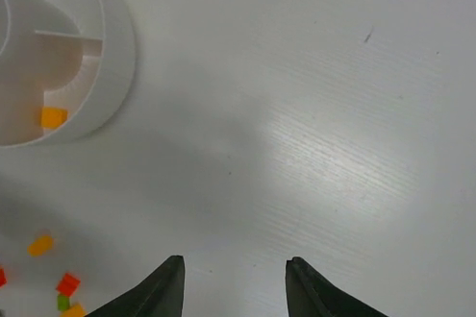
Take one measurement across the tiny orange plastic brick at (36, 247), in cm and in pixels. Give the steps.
Physical size ≈ 2.7 cm
Opposite edges: (28, 253), (52, 238)
Size in pixels = √((52 − 28)² + (253 − 238)²) = 28 px
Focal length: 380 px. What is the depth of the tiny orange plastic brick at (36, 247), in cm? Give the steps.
Distance from the camera = focal length × physical size / size in pixels = 380 × 2.7 / 28 = 36.6 cm
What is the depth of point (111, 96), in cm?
28.1
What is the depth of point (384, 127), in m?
0.327
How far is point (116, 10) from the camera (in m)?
0.269
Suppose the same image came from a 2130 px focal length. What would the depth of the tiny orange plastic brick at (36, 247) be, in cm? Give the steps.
Distance from the camera = focal length × physical size / size in pixels = 2130 × 2.7 / 28 = 205.4 cm
